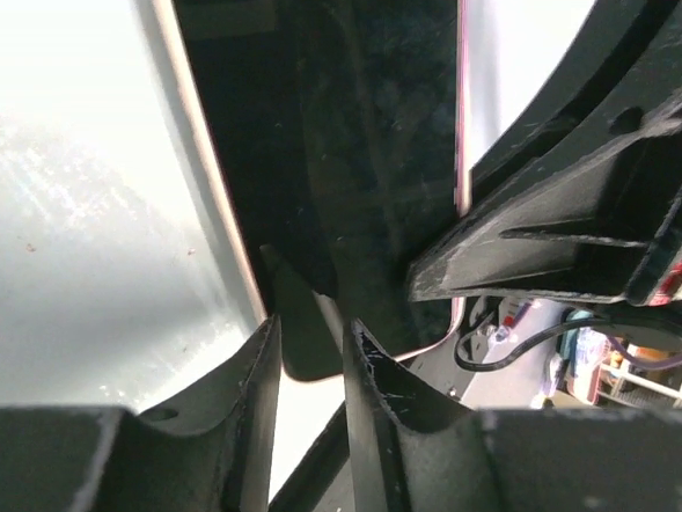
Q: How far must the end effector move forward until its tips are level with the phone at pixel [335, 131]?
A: 2.8 centimetres
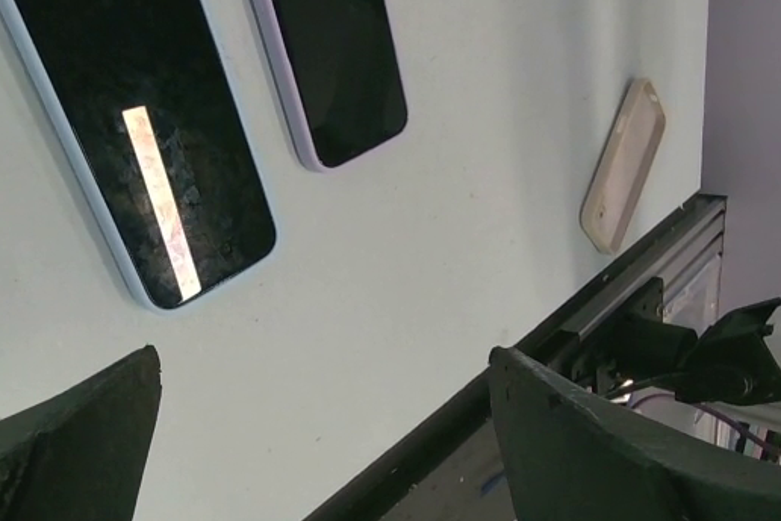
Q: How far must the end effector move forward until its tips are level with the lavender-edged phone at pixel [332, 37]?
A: 19.4 centimetres
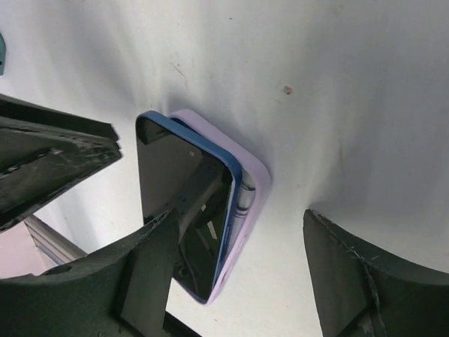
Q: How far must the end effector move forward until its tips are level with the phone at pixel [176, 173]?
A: 3.3 centimetres
